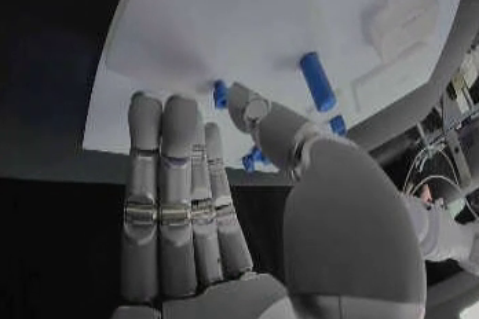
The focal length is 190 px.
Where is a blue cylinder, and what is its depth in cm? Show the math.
Location: (313, 70)
Opposite edges: (307, 55), (328, 109)
Span in pixels = sqrt((328 - 307)^2 + (109 - 55)^2) = 58 px
Real span ≈ 4.0 cm
Distance = focal length * real span / span in pixels = 190 * 4.0 / 58 = 13.1 cm
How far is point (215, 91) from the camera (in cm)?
13.7
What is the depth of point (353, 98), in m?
0.239
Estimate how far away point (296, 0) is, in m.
0.102
